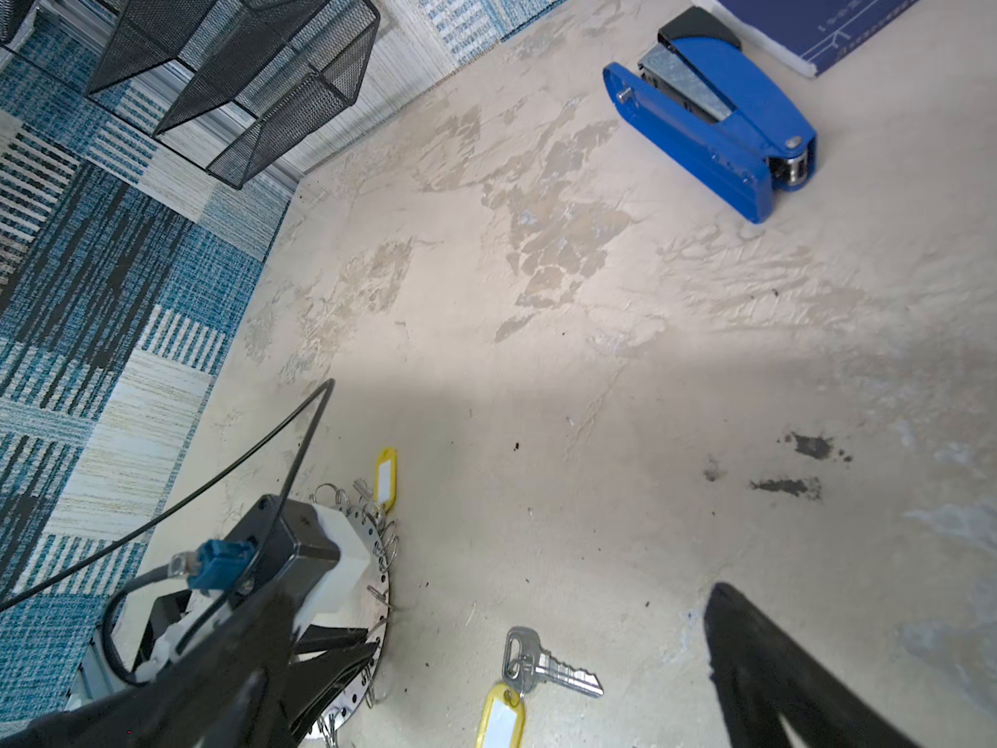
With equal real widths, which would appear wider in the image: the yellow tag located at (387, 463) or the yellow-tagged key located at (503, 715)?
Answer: the yellow-tagged key
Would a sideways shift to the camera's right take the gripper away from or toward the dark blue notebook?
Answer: toward
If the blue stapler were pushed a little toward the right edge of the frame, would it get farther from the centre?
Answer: yes
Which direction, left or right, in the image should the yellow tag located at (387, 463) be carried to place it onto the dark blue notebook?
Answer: right
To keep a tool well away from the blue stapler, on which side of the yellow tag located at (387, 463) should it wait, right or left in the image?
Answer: left
